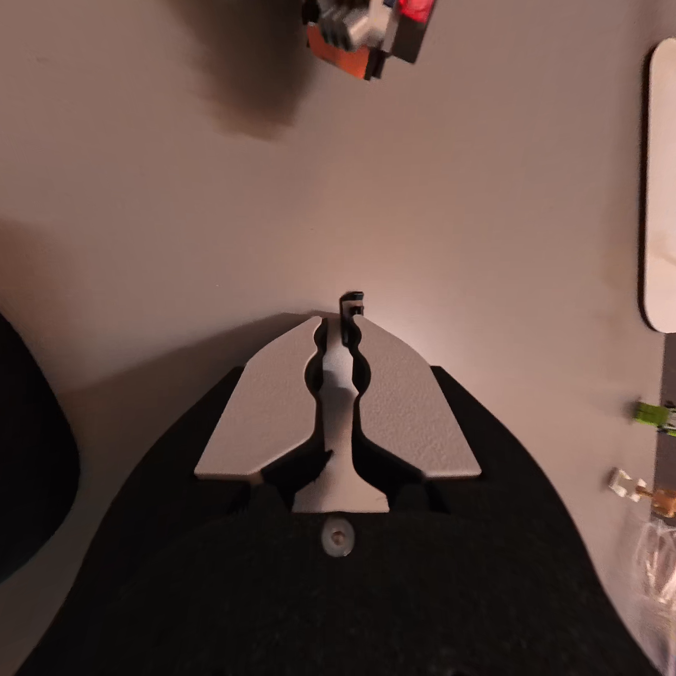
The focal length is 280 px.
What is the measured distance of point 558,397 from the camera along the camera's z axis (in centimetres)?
20.3

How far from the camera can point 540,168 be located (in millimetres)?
189

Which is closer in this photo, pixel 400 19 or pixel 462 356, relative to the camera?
pixel 400 19

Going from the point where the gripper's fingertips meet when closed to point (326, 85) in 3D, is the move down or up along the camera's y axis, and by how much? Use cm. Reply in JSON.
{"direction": "up", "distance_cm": 12.0}

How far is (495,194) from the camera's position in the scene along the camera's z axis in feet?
0.588

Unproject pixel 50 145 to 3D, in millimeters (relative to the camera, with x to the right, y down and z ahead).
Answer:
(-113, -76, 112)

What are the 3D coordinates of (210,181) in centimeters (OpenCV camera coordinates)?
(-5.8, -7.2, 13.0)

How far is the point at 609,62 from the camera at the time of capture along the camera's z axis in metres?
0.205

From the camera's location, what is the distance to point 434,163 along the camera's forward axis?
0.541 feet

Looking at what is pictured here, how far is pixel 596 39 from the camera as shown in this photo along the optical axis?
7.88 inches

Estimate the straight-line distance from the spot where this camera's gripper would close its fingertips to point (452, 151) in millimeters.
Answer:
125

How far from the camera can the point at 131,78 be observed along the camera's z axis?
0.119m

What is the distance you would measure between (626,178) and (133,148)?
1.062 feet

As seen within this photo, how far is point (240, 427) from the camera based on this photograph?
0.074 m

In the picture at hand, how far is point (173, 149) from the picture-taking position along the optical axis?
12.5 centimetres

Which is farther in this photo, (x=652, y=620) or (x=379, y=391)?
(x=652, y=620)

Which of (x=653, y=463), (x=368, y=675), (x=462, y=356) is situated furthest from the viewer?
(x=653, y=463)

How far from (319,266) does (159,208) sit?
75mm

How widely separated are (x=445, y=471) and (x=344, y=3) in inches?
5.04

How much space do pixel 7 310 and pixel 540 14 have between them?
33.5 centimetres

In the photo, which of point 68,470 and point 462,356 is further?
point 462,356

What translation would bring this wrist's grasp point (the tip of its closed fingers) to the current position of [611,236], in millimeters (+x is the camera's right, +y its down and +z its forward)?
(205, -68, 69)

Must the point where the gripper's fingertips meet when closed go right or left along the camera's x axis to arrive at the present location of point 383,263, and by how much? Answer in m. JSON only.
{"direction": "right", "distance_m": 0.025}

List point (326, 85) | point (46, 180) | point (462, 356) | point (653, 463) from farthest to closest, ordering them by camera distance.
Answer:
point (653, 463) > point (462, 356) > point (326, 85) > point (46, 180)

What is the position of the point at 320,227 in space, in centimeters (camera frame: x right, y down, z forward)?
(-0.9, -5.7, 14.6)

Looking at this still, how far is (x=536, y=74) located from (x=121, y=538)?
0.300 metres

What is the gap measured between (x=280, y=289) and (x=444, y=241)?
102 millimetres
